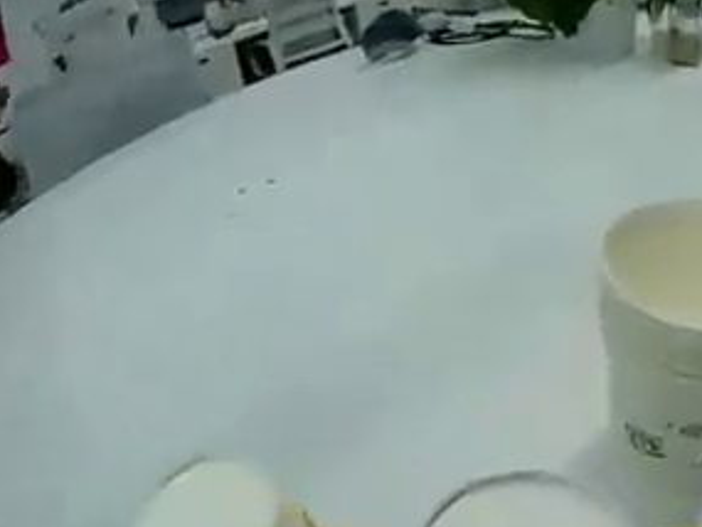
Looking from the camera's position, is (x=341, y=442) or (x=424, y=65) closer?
(x=341, y=442)

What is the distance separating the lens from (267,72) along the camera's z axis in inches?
117.02

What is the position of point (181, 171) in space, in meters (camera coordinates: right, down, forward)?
(-0.251, -0.130, 0.715)

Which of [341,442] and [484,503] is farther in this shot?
[341,442]

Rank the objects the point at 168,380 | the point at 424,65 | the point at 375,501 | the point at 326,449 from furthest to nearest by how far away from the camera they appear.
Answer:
1. the point at 424,65
2. the point at 168,380
3. the point at 326,449
4. the point at 375,501

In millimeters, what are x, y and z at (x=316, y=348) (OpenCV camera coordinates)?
(-22, 50, 315)

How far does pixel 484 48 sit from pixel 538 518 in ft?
3.215

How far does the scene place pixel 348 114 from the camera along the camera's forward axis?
71.6 centimetres

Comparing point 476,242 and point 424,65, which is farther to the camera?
point 424,65

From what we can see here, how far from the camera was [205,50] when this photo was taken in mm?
2648

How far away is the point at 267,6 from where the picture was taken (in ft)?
9.076

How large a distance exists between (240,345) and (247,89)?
0.884 m

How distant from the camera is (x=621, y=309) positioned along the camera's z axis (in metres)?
0.136

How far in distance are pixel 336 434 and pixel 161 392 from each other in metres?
0.138

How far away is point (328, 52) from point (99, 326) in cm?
287.4

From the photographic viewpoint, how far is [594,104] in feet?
1.802

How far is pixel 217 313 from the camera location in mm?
380

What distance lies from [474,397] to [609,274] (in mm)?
126

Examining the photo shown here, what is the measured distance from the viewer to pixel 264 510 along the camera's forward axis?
5.22 inches

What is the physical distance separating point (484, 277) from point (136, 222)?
446 millimetres

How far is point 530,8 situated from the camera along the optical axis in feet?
2.405

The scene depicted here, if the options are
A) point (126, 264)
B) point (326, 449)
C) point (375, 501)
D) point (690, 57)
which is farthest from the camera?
point (690, 57)

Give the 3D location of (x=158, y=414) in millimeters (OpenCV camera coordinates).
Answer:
(-127, 90, 307)
